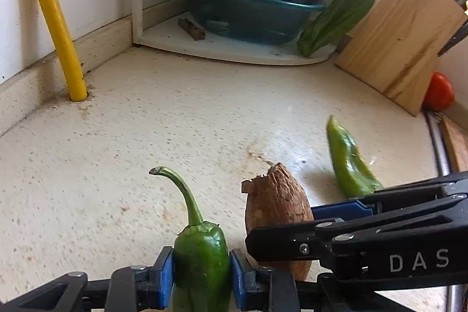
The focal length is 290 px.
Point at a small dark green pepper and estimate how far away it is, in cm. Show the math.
Pixel: (201, 279)
Opposite edges: (173, 253), (226, 245)
Size in pixels = sqrt((226 - 173)**2 + (253 - 245)**2) = 54 px
Real size ~ 2.5 cm
Distance from the camera = focal length * real size / size in pixels = 290 * 2.5 / 54 = 13.4 cm
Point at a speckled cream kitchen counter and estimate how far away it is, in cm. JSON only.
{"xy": [199, 121], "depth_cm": 26.2}
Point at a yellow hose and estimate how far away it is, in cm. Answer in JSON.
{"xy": [57, 17], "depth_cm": 20.1}
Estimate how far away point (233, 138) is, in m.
0.254
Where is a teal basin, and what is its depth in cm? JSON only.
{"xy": [249, 17], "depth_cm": 31.9}
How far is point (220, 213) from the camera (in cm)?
20.4
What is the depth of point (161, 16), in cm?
35.7
